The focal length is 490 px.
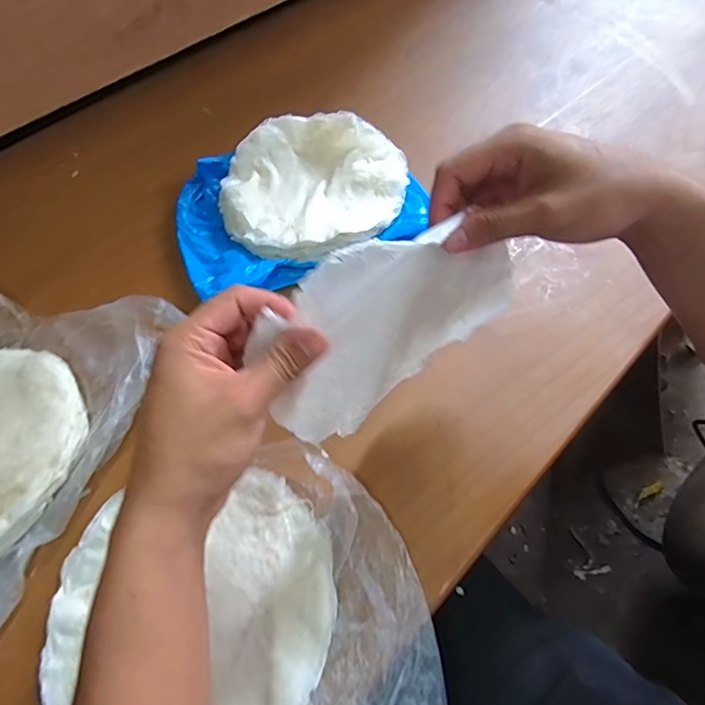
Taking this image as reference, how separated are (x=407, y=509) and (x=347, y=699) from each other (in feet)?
0.423

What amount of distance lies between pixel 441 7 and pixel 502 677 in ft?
3.283

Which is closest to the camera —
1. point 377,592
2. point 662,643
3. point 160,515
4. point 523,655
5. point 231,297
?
point 160,515

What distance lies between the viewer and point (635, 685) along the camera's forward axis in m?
0.478

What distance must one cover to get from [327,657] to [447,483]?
15.2 cm

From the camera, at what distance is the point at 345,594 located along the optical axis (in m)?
0.376

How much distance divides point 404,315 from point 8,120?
2.178 ft

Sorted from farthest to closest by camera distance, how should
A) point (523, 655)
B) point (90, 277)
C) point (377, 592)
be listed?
1. point (90, 277)
2. point (523, 655)
3. point (377, 592)

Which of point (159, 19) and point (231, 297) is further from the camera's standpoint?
point (159, 19)

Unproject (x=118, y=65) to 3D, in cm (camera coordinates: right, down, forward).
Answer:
(-34.7, -42.7, 71.3)

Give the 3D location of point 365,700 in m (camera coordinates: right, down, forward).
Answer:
(0.009, 0.233, 0.346)

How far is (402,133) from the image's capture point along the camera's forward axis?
65.0 centimetres

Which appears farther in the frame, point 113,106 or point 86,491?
point 113,106

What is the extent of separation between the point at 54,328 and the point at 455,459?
16.15 inches

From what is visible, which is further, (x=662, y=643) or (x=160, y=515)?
(x=662, y=643)

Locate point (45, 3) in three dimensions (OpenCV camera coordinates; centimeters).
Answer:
(-38.6, -44.0, 60.3)

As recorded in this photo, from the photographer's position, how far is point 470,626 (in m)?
0.508

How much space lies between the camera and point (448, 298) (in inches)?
14.02

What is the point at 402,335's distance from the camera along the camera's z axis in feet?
1.170

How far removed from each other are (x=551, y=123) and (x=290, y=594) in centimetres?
63.6

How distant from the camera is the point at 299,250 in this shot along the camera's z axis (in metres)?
0.529

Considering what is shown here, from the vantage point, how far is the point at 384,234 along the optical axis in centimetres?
54.3

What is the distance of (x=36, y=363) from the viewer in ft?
1.566
